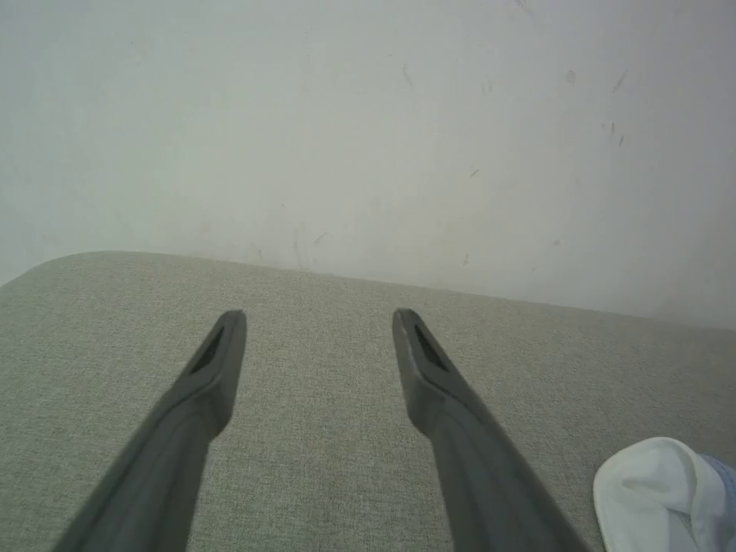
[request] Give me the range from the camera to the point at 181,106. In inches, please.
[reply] Roughly 18.7 inches
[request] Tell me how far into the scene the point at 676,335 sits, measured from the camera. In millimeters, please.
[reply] Roughly 405 millimeters
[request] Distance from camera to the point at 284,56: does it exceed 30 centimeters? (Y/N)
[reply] Y
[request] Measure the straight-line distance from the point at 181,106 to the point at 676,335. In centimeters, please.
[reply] Roughly 63.5 centimeters
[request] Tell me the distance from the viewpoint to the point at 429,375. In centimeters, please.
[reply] Roughly 7.9 centimeters
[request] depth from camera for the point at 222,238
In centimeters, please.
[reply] Roughly 57.7 centimeters
